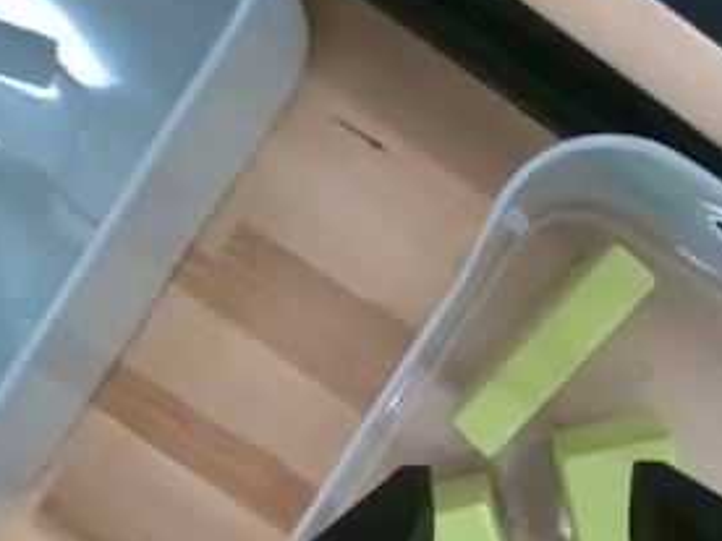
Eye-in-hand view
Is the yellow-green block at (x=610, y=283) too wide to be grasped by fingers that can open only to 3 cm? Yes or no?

no

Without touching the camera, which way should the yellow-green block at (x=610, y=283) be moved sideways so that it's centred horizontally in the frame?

left

